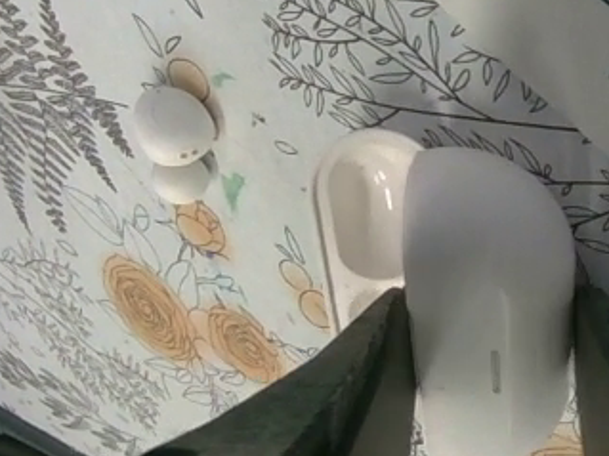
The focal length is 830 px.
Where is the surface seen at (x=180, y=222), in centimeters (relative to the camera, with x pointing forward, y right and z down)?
(22.7, -3.0, -0.2)

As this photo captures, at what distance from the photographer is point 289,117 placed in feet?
0.570

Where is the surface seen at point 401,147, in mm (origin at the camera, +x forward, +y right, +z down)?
(150, 18, -15)

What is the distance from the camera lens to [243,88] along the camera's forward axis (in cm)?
17.9

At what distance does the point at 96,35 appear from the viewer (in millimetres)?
206

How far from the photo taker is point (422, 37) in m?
0.138

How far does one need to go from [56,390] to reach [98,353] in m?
0.065

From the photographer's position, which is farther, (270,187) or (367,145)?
(270,187)

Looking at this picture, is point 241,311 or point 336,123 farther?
point 241,311

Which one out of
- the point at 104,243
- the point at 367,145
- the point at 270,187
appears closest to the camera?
the point at 367,145

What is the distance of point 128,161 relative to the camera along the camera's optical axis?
0.744ft

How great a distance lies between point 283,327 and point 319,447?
0.138 metres

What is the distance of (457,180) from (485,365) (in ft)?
0.101

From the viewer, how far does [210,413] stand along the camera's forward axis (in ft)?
0.915

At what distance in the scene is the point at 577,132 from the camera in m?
0.127

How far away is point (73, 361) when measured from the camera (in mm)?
337

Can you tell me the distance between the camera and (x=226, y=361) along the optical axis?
25.2 cm

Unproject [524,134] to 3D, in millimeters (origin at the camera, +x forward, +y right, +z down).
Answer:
(134, 37, -16)

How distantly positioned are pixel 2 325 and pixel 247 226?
0.194m

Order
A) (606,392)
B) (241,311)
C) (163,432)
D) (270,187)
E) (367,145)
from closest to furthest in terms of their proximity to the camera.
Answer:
(606,392), (367,145), (270,187), (241,311), (163,432)

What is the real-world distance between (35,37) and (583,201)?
0.496 ft

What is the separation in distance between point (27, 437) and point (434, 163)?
0.371 meters

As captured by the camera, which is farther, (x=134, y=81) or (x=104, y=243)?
(x=104, y=243)
